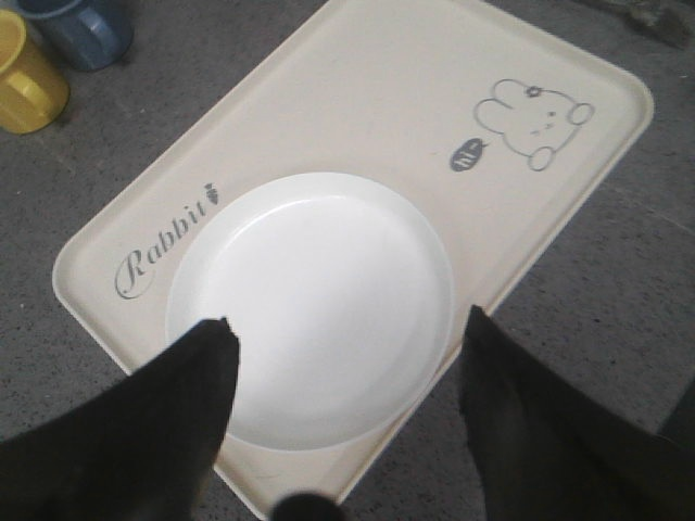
the point at [155, 35] depth from viewpoint (metres): 0.49
distance from camera to the point at [501, 201] (metres): 0.37
distance camera to the point at [416, 159] (metres): 0.39
